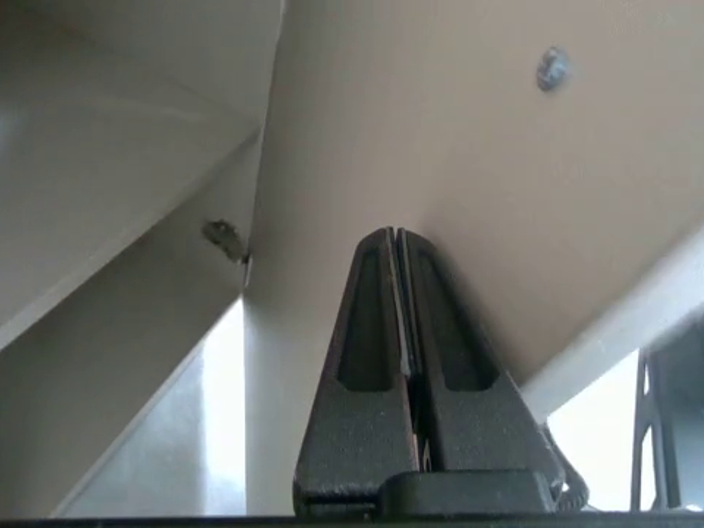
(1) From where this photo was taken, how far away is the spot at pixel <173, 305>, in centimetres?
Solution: 60.8
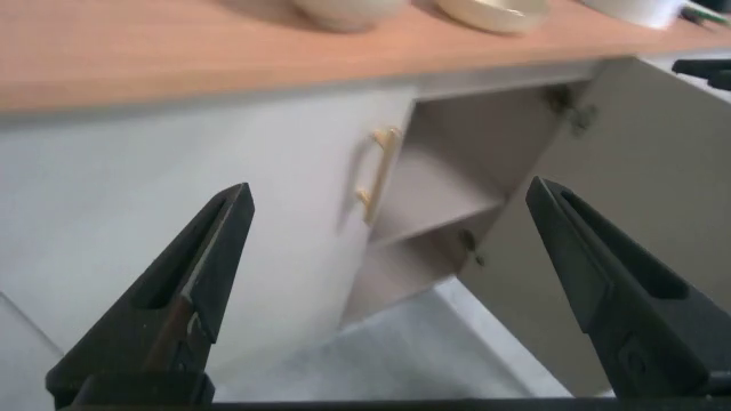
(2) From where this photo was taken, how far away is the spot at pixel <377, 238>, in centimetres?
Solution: 64.7
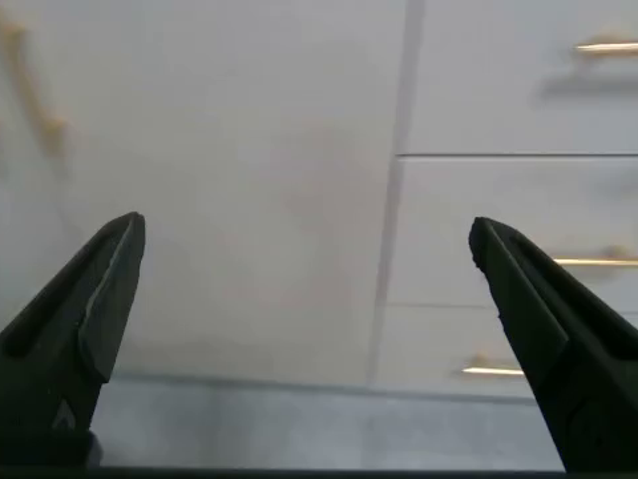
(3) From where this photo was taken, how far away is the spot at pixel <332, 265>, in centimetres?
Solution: 61.9
